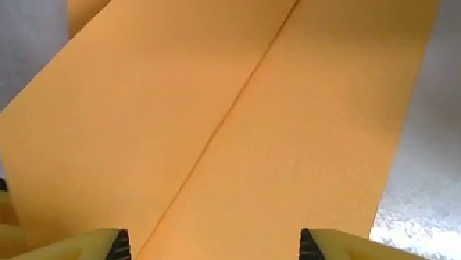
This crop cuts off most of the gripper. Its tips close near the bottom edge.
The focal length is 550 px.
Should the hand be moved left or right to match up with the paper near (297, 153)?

Right

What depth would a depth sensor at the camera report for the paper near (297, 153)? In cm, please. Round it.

13 cm

